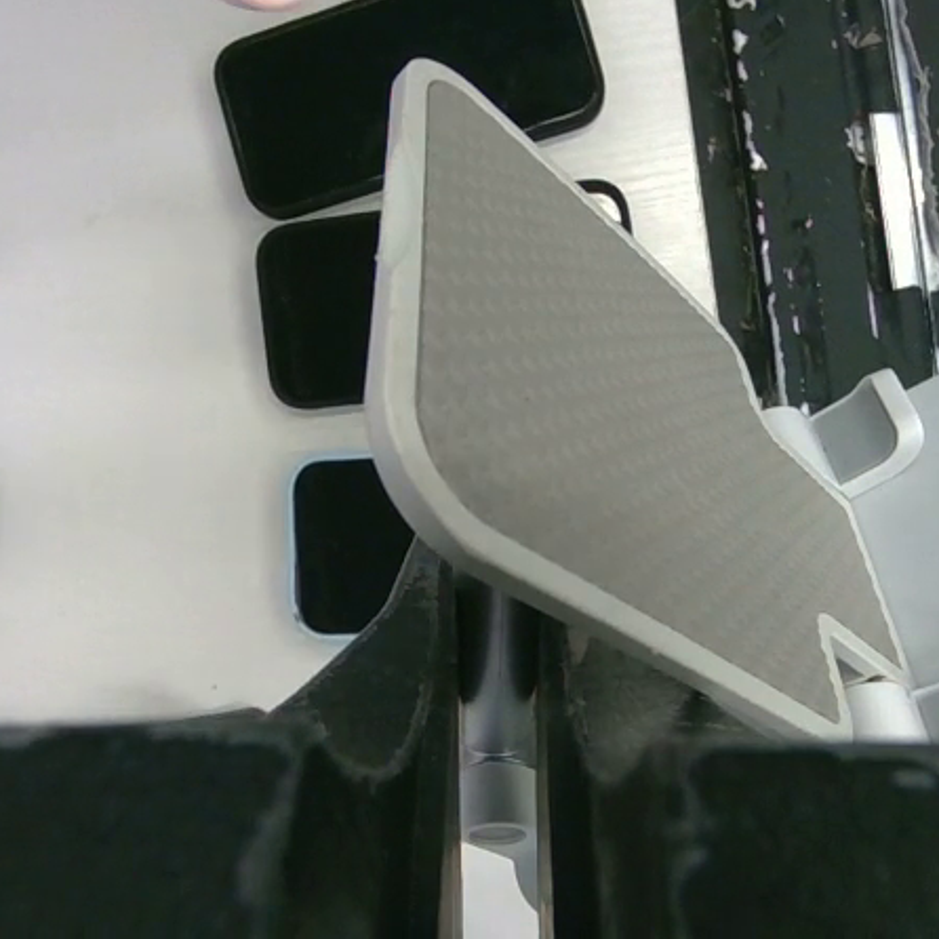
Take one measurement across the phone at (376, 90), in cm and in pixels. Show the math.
True span ≈ 15.1 cm
Opposite edges: (230, 136), (586, 25)
Span in pixels = √((586 − 230)² + (136 − 25)²) = 373 px
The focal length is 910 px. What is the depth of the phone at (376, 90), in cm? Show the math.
Depth = focal length × true span / span in pixels = 910 × 15.1 / 373 = 36.8 cm
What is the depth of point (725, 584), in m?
0.094
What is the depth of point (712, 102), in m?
0.362
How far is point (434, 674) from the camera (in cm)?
8.8
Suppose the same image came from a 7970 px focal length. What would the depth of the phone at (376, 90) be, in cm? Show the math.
Depth = focal length × true span / span in pixels = 7970 × 15.1 / 373 = 322.6 cm
